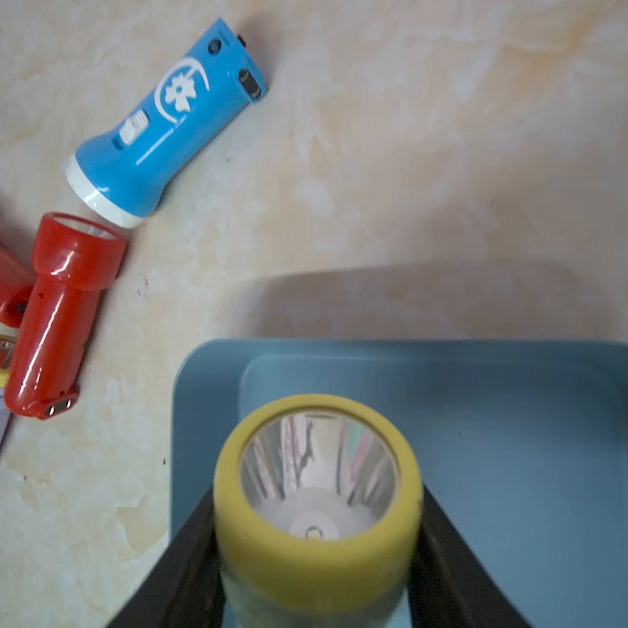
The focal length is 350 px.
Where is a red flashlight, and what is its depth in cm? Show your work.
Position in the image: (79, 249)
Opposite edges: (24, 415), (88, 220)
Span in the image = sqrt((88 - 24)^2 + (415 - 220)^2) = 205 px
Physical span ≈ 12.3 cm
Distance = focal length * physical span / span in the image = 350 * 12.3 / 205 = 21.0 cm
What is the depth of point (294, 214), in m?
0.19
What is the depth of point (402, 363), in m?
0.17
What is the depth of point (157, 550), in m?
0.21
